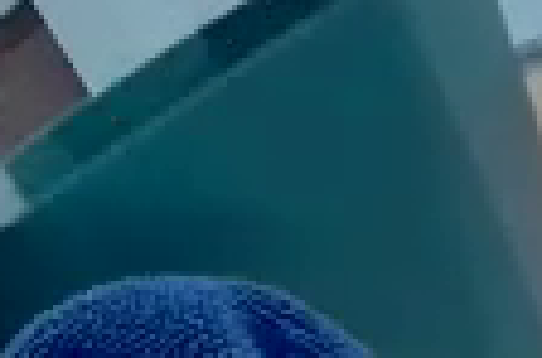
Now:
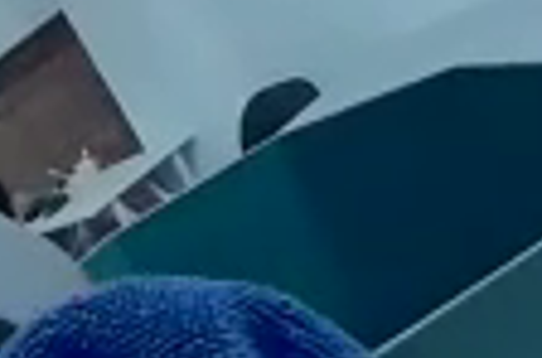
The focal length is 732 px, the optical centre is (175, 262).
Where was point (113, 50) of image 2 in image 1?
[79, 34]
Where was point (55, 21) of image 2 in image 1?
[22, 7]
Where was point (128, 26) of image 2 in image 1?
[93, 9]
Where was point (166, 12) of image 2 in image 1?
out of view
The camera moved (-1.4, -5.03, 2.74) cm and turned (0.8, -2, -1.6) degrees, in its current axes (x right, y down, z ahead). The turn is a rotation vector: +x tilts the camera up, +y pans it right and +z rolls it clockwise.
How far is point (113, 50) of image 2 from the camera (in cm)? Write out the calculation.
In image 1: (79, 34)
Lens distortion: too large to triangulate
Depth by eye ≈ 291.6 cm
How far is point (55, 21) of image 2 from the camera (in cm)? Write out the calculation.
In image 1: (22, 7)
Lens distortion: too large to triangulate
Depth by eye ≈ 313.4 cm
